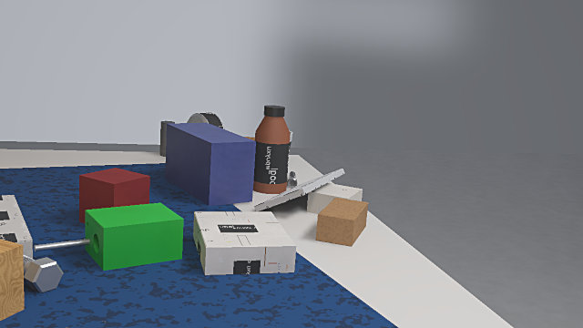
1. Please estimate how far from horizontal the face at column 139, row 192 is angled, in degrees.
90
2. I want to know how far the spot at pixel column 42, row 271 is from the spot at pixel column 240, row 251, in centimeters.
17.4
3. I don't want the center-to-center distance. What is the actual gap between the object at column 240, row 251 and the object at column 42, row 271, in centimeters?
12.5
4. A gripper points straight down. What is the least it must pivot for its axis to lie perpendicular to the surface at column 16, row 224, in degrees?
0
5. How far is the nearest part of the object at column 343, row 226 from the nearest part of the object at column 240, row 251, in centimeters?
5.1
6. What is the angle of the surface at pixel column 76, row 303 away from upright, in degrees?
90
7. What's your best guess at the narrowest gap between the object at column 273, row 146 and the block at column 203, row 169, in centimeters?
3.4
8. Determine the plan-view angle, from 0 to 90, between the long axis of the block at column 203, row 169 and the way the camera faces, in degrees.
33
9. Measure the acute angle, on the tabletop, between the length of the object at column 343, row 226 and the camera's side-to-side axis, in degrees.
72
